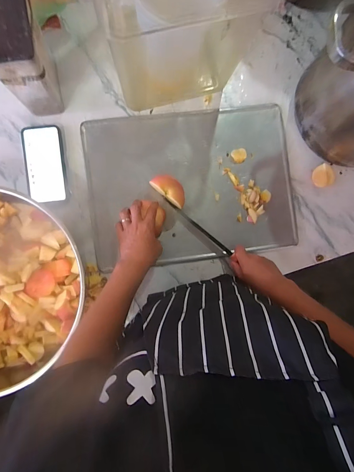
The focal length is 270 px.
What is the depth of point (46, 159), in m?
0.565
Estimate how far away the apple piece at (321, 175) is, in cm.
61.6
